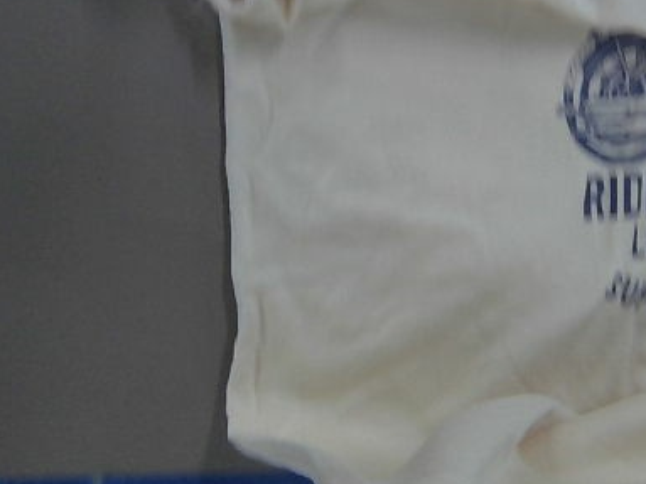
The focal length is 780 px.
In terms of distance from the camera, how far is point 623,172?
30.7 cm

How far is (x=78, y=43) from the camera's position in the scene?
28.4cm

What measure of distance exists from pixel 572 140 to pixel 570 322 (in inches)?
2.83

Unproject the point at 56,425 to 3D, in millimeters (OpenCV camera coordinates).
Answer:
(-97, 67, 295)

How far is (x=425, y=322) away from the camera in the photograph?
0.974ft

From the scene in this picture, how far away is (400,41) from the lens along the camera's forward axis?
0.285m

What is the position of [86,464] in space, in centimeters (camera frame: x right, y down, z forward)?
(-8.6, 8.1, 29.7)

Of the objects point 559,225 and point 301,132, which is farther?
point 559,225

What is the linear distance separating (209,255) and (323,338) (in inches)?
2.05

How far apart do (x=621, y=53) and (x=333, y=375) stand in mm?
166

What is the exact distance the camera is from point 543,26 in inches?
11.45

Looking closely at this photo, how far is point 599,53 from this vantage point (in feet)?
0.972

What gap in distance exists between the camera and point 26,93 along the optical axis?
285 millimetres

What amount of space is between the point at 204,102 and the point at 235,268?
0.063m

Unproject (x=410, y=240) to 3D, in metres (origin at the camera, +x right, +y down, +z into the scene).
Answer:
(0.033, -0.001, 0.291)

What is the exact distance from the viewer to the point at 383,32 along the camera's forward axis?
283mm

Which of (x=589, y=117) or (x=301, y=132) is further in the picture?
(x=589, y=117)

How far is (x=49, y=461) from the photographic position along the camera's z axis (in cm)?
29.6

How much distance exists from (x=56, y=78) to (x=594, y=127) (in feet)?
0.671

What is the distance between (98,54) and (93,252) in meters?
0.072
